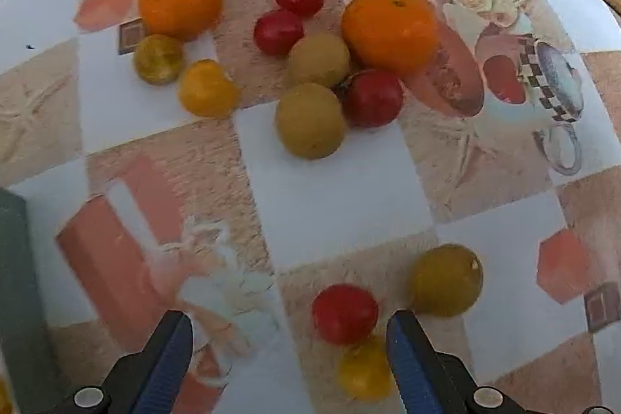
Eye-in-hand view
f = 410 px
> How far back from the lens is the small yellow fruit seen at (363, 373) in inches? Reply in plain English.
The camera is 5.0 in from the small yellow fruit seen at (363, 373).
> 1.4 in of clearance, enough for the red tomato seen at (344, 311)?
Yes
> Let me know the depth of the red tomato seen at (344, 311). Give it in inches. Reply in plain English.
5.0 in, roughly.
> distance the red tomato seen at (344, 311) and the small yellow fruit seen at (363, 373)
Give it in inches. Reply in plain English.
Roughly 0.9 in in a straight line.
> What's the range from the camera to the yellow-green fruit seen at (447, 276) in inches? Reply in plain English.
I'd estimate 5.0 in.
